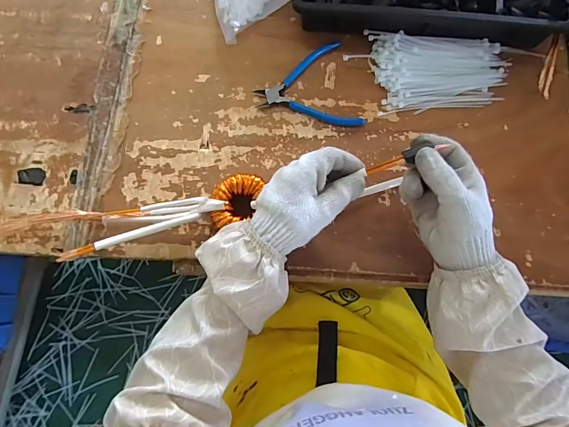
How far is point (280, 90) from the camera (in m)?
0.491
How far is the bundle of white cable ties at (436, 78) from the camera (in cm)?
50.1
